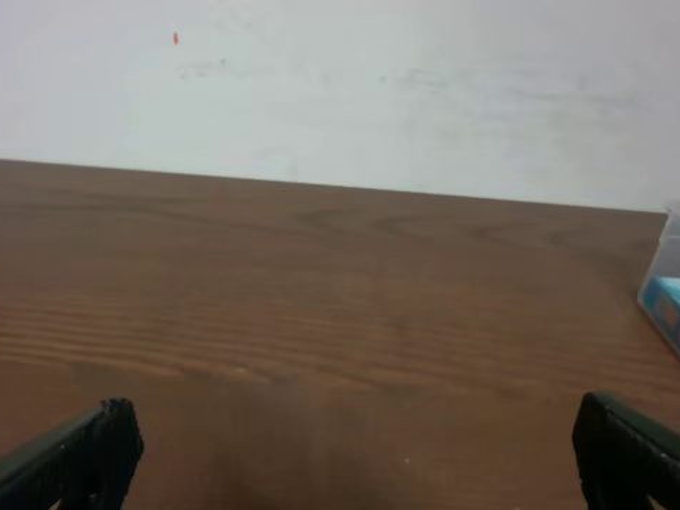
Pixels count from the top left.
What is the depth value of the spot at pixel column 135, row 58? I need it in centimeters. about 54.3 centimeters
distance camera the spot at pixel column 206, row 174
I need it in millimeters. about 621 millimeters
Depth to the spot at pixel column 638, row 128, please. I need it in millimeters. about 560 millimeters
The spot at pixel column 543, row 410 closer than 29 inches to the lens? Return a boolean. true
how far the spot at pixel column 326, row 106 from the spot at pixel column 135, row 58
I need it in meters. about 0.232 meters
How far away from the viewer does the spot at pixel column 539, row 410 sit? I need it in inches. about 12.4 inches
